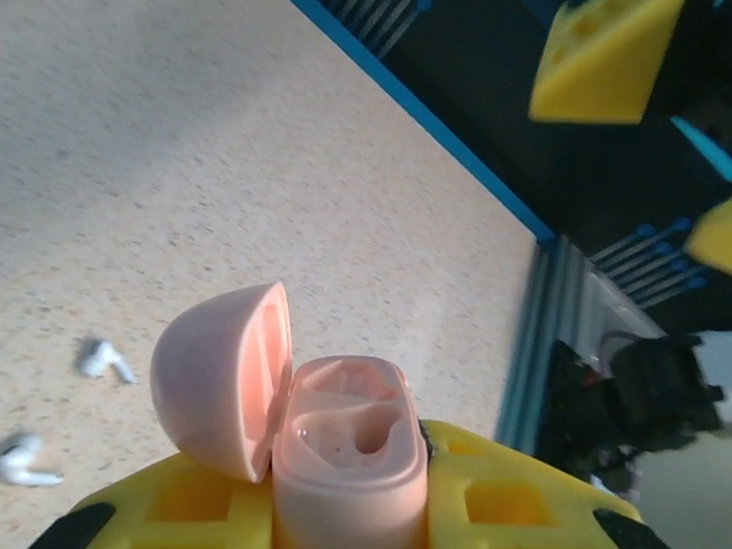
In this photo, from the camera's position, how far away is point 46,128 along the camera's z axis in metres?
0.350

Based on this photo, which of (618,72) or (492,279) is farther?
(492,279)

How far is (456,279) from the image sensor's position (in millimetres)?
553

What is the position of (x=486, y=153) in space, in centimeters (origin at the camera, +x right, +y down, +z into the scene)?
(17.0, -17.2, 72.6)

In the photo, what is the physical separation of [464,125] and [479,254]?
0.706ft

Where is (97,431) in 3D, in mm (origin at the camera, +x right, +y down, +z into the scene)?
(-152, 89, 284)

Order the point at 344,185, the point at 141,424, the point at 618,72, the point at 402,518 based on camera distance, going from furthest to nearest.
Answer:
the point at 344,185 > the point at 141,424 > the point at 618,72 > the point at 402,518

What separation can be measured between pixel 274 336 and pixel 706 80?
0.206 meters

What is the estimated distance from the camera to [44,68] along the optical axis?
1.216 feet

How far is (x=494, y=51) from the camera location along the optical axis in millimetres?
642

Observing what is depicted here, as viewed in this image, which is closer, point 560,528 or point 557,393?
point 560,528

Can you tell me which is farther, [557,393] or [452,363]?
[557,393]

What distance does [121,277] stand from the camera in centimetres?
33.3

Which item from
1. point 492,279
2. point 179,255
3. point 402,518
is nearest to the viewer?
point 402,518

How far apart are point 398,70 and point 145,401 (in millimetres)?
562

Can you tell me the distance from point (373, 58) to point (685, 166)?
0.420 meters

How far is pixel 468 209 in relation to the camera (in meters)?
0.635

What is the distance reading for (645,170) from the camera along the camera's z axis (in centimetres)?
66.2

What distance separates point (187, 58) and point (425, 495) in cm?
49.3

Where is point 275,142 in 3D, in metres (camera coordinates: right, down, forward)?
(-0.087, -0.127, 0.484)

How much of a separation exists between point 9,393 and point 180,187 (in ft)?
0.627

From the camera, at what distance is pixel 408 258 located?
0.520 metres

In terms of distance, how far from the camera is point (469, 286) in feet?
1.837
